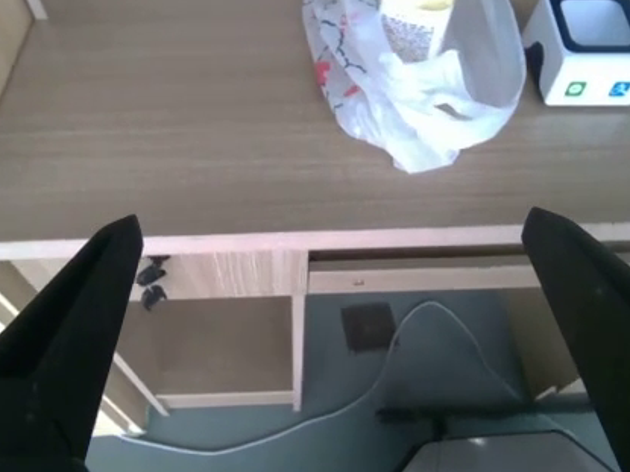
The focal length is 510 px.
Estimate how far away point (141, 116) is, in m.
0.508
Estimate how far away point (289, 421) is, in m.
1.030
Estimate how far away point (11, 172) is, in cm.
47.0
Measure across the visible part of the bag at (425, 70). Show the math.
True size ≈ 19.7 cm
Edges: (316, 70), (524, 70)
Size in the image = 524 − 316 = 208 px
